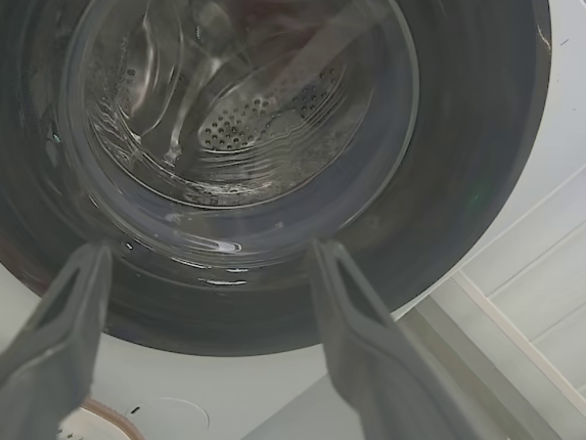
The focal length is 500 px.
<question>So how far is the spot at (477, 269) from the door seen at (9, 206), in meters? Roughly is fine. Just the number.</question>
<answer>1.98</answer>
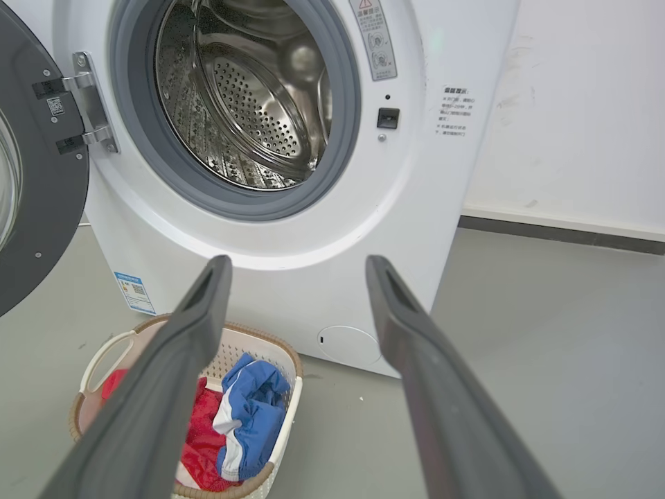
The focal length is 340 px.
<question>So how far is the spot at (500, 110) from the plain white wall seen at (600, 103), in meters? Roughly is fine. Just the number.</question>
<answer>0.22</answer>
